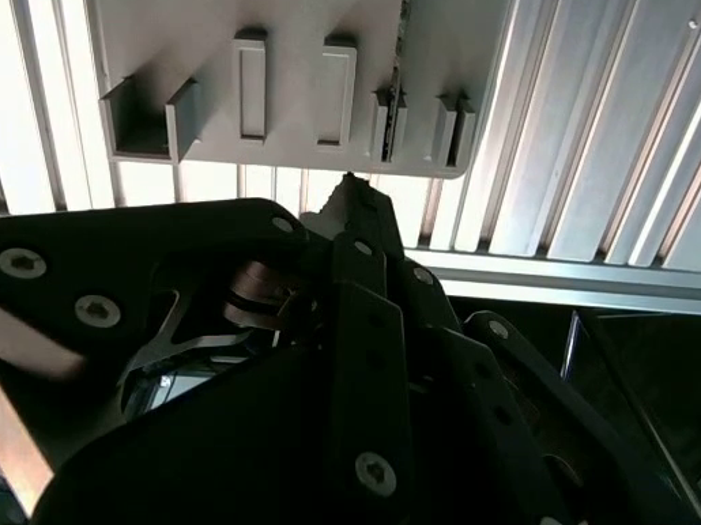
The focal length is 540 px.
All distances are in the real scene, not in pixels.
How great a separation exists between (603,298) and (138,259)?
1.202ft

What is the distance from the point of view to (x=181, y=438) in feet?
0.227

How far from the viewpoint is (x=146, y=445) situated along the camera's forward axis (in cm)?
6.6

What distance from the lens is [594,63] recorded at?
29.6 cm

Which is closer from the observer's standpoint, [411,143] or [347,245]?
[347,245]

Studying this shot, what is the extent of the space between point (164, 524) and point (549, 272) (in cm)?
35.2

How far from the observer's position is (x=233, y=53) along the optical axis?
0.273 meters

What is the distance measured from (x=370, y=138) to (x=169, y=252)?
0.758ft

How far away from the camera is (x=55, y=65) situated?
291 mm

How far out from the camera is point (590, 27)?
28.6 centimetres

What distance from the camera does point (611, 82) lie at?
30.2 centimetres

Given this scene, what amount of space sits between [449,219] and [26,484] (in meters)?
0.307

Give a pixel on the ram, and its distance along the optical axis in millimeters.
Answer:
(398, 94), 286 millimeters

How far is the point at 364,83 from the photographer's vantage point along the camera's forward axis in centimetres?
29.3

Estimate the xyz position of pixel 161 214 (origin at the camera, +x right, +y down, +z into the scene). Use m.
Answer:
(-0.036, -0.009, 0.100)

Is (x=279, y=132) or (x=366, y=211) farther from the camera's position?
(x=279, y=132)

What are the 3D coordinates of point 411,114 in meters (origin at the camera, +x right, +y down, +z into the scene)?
(0.034, -0.083, 0.305)

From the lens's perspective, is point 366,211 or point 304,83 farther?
point 304,83
